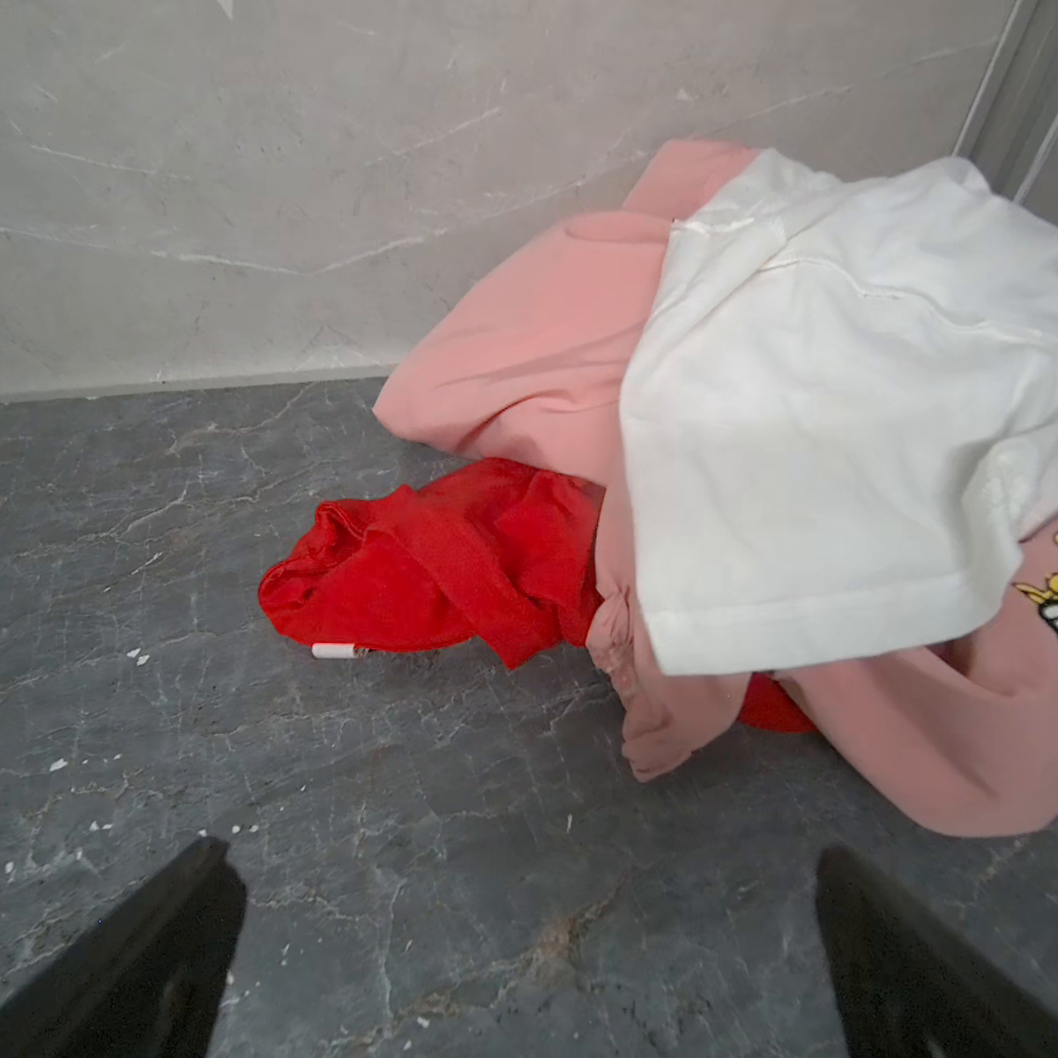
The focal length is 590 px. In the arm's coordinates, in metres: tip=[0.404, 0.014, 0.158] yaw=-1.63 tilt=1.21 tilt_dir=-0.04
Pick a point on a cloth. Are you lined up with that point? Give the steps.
Cloth: pixel (430, 567)
Where the gripper would land if lowered straight down: (540, 996)
Offset right in the picture ~ -0.045 m
Offset up in the picture ~ 0.142 m
Picture right, in the arm's axes = (cos(yaw), sin(yaw)) = (cos(-1.63), sin(-1.63)) = (-0.059, -0.998)
Picture up, in the arm's axes = (-sin(yaw), cos(yaw)) = (0.998, -0.059)
Move = offset right * picture right + offset up * picture up = -0.045 * (-0.059, -0.998) + 0.142 * (0.998, -0.059) = (0.144, 0.037) m
New position = tip + move = (0.404, 0.014) + (0.144, 0.037) = (0.548, 0.051) m
Length of the move = sqrt(0.144**2 + 0.037**2) = 0.149 m
Lined up (within 0.02 m)? 0.149 >= 0.02, so no
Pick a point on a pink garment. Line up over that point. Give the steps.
Pink garment: pixel (506, 383)
Where the gripper would land if lowered straight down: (540, 996)
Offset right in the picture ~ -0.011 m
Offset up in the picture ~ 0.225 m
Picture right, in the arm's axes = (cos(yaw), sin(yaw)) = (cos(-1.63), sin(-1.63)) = (-0.059, -0.998)
Picture up, in the arm's axes = (-sin(yaw), cos(yaw)) = (0.998, -0.059)
Move = offset right * picture right + offset up * picture up = -0.011 * (-0.059, -0.998) + 0.225 * (0.998, -0.059) = (0.225, -0.002) m
New position = tip + move = (0.404, 0.014) + (0.225, -0.002) = (0.629, 0.012) m
Length of the move = sqrt(0.225**2 + (-0.002)**2) = 0.225 m
Lined up before moving (within 0.02 m)? 0.225 >= 0.02, so no
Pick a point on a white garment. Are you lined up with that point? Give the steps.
White garment: pixel (882, 383)
Where the gripper would land if lowered straight down: (540, 996)
Offset right in the picture ~ 0.134 m
Offset up in the picture ~ 0.159 m
Picture right, in the arm's axes = (cos(yaw), sin(yaw)) = (cos(-1.63), sin(-1.63)) = (-0.059, -0.998)
Picture up, in the arm's axes = (-sin(yaw), cos(yaw)) = (0.998, -0.059)
Move = offset right * picture right + offset up * picture up = 0.134 * (-0.059, -0.998) + 0.159 * (0.998, -0.059) = (0.151, -0.143) m
New position = tip + move = (0.404, 0.014) + (0.151, -0.143) = (0.555, -0.129) m
Length of the move = sqrt(0.151**2 + (-0.143)**2) = 0.208 m
Lined up (within 0.02 m)? 0.208 >= 0.02, so no
